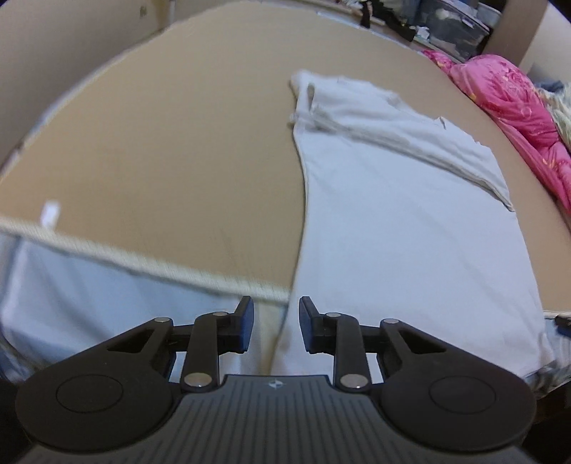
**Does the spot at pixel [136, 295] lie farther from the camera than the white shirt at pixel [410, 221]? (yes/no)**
No

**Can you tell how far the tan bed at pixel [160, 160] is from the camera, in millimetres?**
236 mm

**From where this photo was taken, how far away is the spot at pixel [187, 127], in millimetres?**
271 mm

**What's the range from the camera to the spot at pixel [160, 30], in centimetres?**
138.8 cm

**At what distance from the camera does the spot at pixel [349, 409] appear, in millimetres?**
51 mm

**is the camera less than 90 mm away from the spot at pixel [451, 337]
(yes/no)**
No

